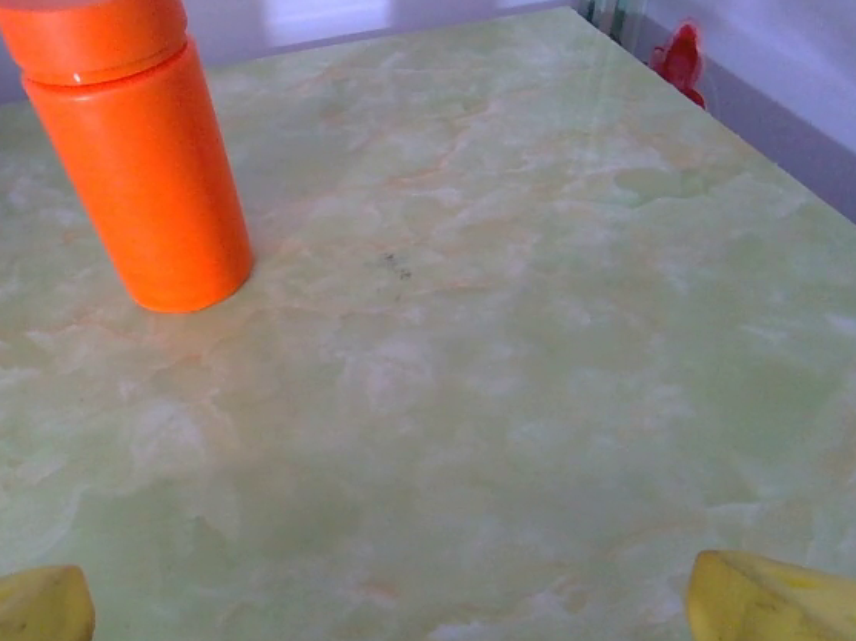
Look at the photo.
By how much should the gripper move forward to bring its tips level with the orange-capped bottle near (x=103, y=53)? Around 0.109 m forward.
How far laterally do the gripper fingers have to travel to be aligned with the orange-capped bottle near (x=103, y=53)? Roughly 0.075 m to the left.
The orange-capped bottle near (x=103, y=53): how far above or below the gripper axis, as the wrist camera sees it? A correction of 0.079 m up.
